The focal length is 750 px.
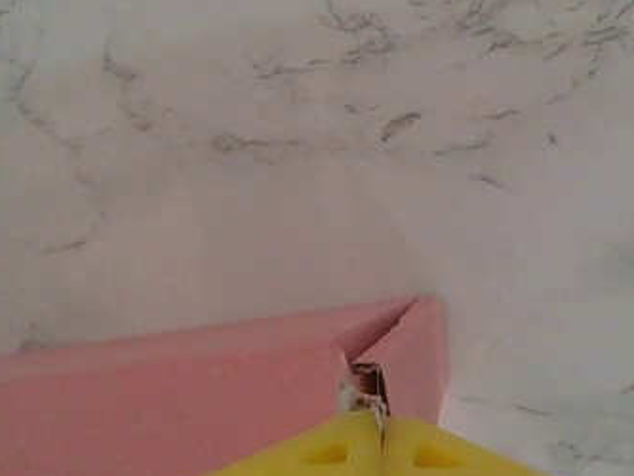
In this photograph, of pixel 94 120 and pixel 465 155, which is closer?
pixel 465 155

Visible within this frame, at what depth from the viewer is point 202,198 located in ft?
0.83

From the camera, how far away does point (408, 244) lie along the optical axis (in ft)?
0.78

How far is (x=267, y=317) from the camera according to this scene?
0.804 feet

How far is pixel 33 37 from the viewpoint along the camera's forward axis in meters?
0.27

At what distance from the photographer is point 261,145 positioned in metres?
0.25

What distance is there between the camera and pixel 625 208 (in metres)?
0.22

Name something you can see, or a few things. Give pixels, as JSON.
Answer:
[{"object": "box", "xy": [54, 444]}]

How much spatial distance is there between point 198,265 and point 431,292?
0.08 metres

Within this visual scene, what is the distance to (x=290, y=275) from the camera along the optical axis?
246mm

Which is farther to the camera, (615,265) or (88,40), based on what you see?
(88,40)

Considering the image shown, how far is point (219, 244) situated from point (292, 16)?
81mm

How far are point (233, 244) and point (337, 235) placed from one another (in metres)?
0.04

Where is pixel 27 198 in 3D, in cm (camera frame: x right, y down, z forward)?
(-10.1, -1.4, 27.0)

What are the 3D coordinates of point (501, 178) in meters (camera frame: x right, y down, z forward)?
(0.058, -0.019, 0.232)

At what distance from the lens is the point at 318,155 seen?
246mm

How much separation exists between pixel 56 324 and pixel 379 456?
205 mm
